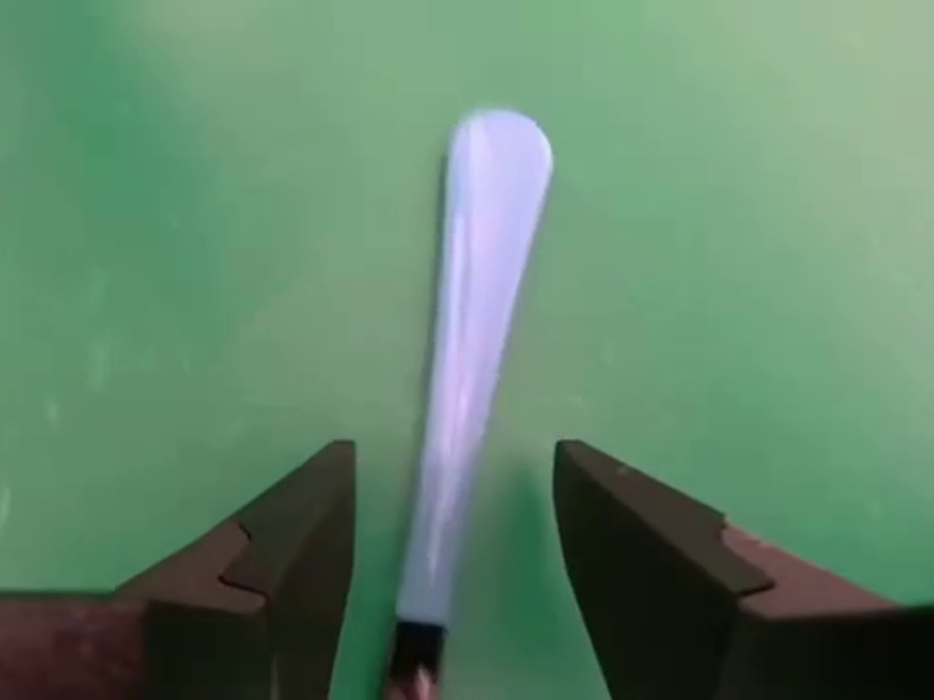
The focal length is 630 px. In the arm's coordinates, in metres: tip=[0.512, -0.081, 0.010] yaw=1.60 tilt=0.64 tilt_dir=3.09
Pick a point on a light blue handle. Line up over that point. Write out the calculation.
Light blue handle: at (467, 350)
Spot straight below the gripper: (451, 465)
Offset right in the picture ≈ 0.004 m
Offset up in the picture ≈ 0.022 m
Picture right, in the arm's axes = (cos(yaw), sin(yaw)) = (cos(1.60), sin(1.60)) = (-0.029, 1.000)
Picture up, in the arm's axes = (-sin(yaw), cos(yaw)) = (-1.000, -0.029)
Move = offset right * picture right + offset up * picture up = 0.004 * (-0.029, 1.000) + 0.022 * (-1.000, -0.029) = (-0.022, 0.003) m
Target = tip + move = (0.512, -0.081) + (-0.022, 0.003) = (0.490, -0.078) m
Distance to move = sqrt((-0.022)^2 + 0.003^2) = 0.022 m
Already lined up (within 0.02 m)? 0.022 >= 0.02, so no
